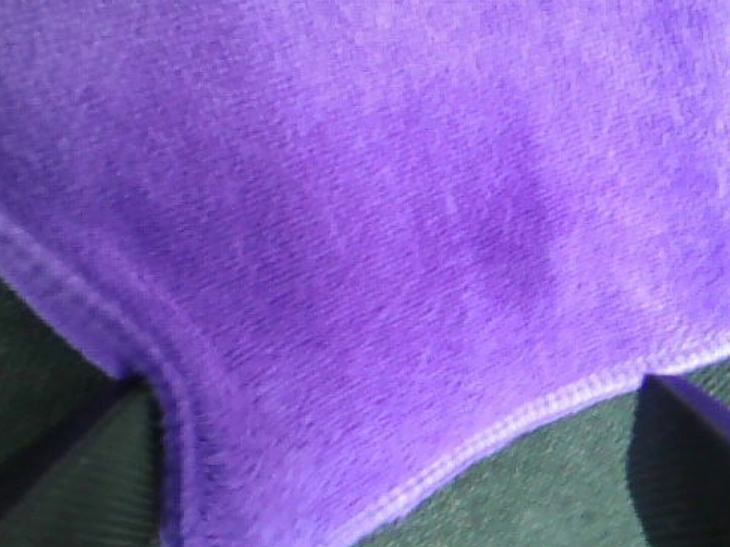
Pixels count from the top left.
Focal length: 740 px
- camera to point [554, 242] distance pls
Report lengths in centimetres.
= 14.1
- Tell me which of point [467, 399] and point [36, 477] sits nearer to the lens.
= point [36, 477]
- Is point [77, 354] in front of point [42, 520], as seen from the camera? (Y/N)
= N.
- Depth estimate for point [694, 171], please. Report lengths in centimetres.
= 15.0
